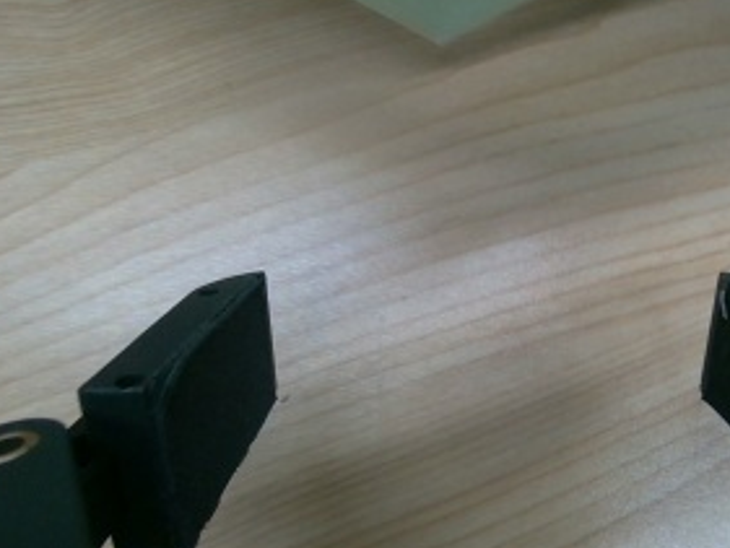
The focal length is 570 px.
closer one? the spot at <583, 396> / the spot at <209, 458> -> The spot at <209, 458>
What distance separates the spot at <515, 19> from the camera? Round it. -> 15 cm
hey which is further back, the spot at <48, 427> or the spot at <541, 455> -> The spot at <541, 455>
